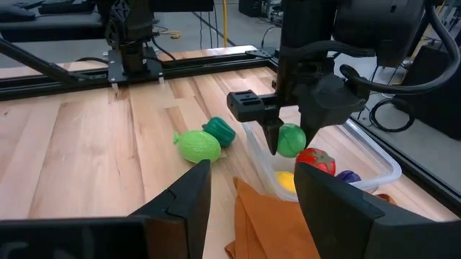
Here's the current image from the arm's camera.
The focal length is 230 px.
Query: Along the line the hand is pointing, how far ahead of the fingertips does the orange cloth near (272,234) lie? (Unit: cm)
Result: 8.7 centimeters.
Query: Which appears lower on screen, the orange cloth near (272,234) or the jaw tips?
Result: The orange cloth near (272,234).
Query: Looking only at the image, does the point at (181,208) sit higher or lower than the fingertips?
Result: Lower.
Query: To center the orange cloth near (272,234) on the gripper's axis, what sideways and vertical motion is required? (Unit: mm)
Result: Right by 33 millimeters, down by 123 millimeters.
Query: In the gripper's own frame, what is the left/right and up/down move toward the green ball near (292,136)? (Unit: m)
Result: Right by 0.079 meters, down by 0.068 meters.
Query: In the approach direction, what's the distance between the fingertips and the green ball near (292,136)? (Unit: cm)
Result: 21.6 centimeters.
